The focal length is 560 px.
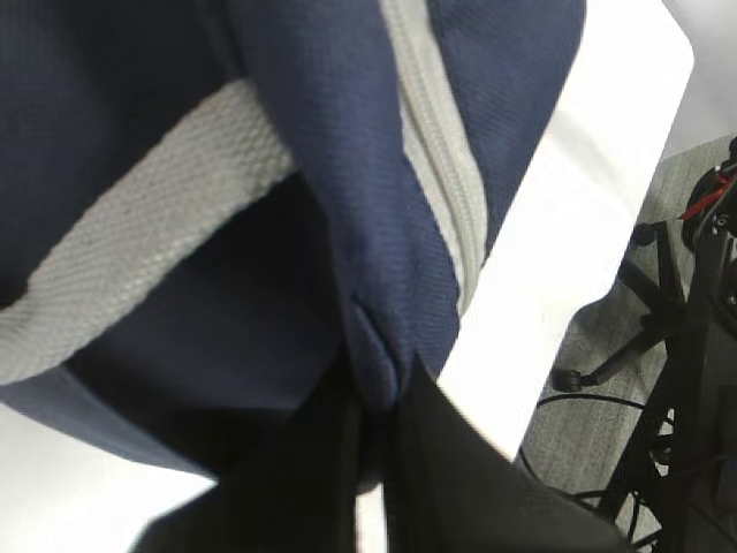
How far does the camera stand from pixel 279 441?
78 mm

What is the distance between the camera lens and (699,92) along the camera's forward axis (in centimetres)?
66.3

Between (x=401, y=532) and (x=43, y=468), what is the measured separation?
232mm

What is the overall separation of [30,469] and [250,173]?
0.738ft

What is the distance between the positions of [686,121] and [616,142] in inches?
10.51

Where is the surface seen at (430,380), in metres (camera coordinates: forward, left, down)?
(0.100, -0.011, 0.022)

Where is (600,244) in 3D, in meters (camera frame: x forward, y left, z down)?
(0.435, -0.177, -0.010)

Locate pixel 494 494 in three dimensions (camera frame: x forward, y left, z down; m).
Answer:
(0.066, -0.014, 0.027)

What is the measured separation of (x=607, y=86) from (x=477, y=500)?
0.51 m

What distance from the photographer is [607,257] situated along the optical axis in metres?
0.44

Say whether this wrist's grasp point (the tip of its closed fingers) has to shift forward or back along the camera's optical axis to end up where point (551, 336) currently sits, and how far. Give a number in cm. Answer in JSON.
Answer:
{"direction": "forward", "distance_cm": 26.2}

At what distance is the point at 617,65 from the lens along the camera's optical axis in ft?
1.70

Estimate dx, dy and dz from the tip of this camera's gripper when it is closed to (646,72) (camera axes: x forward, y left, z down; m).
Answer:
(0.425, -0.263, -0.209)

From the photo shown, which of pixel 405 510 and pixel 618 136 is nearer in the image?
pixel 405 510

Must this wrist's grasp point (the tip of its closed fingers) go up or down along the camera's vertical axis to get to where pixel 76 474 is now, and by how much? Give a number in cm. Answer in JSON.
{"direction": "down", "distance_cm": 6.6}

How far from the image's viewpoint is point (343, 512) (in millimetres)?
60

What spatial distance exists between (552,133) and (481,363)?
19.6 cm

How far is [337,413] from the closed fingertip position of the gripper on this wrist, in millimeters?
35

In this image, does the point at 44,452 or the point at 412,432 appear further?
the point at 44,452

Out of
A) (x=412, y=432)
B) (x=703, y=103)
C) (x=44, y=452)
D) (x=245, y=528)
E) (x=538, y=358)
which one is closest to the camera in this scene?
(x=245, y=528)

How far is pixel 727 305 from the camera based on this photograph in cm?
47.8

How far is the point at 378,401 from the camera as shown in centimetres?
9.8

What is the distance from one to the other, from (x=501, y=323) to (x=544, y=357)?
43 millimetres

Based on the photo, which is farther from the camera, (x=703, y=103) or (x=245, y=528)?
(x=703, y=103)

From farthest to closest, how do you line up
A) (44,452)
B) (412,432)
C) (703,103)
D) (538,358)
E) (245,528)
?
1. (703,103)
2. (538,358)
3. (44,452)
4. (412,432)
5. (245,528)

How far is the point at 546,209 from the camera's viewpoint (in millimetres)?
407

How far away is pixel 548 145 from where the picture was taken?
1.402 ft
